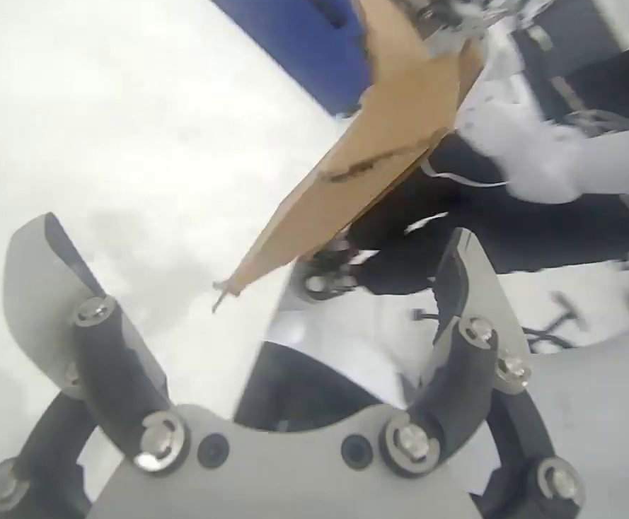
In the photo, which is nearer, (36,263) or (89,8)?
(36,263)

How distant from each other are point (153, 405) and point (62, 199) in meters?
0.34

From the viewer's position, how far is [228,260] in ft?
1.38

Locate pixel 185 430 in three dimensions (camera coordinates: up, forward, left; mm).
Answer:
(-30, 61, 23)

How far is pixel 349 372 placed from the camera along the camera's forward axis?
36.38 inches

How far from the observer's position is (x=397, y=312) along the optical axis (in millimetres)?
1740

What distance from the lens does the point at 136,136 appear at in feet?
1.27

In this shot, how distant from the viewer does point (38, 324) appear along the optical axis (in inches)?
2.94

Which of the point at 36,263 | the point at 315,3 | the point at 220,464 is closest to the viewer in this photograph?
the point at 220,464

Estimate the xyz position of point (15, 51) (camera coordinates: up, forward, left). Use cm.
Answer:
(22.9, 31.5, 33.6)

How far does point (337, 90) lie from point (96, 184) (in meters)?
0.61

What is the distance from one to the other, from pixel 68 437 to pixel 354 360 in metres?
0.92

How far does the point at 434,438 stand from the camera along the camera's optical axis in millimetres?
66

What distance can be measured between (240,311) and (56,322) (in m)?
0.34

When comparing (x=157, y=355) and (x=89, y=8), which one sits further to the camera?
(x=89, y=8)

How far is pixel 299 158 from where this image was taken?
577 mm

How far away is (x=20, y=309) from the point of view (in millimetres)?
74

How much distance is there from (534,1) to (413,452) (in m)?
3.52

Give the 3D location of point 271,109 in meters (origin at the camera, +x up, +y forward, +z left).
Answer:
(0.265, 0.570, 0.075)

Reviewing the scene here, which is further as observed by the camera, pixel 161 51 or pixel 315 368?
pixel 315 368

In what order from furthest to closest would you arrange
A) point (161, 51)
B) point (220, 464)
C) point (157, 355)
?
point (161, 51), point (157, 355), point (220, 464)

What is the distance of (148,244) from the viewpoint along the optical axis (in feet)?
1.18

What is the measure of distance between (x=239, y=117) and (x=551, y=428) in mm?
564
